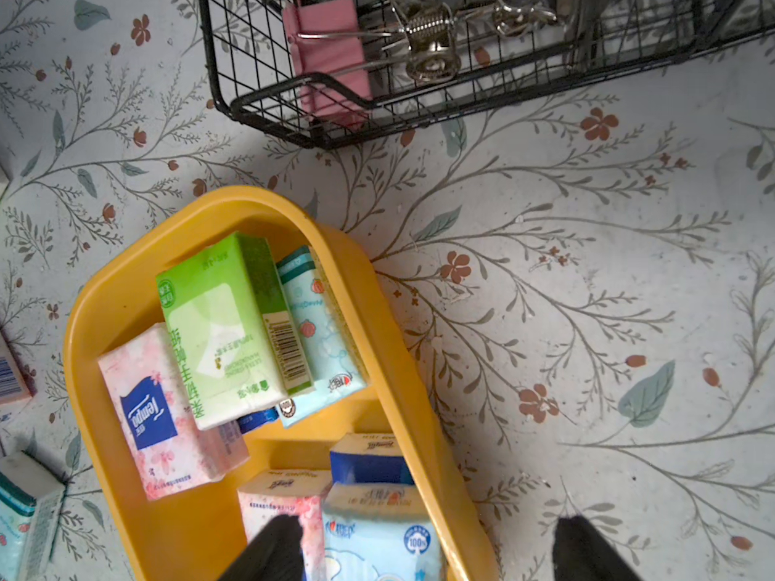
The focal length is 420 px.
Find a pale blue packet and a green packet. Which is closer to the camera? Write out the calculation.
Pale blue packet: pixel (333, 360), depth ≈ 21.1 cm
Green packet: pixel (230, 327), depth ≈ 18.8 cm
Comparison: 18.8 < 21.1
Closer to the camera: green packet
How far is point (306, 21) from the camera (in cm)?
20.3
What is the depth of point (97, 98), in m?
0.28
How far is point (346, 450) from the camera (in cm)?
21.6
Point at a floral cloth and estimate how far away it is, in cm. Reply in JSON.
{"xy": [711, 268], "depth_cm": 18.7}
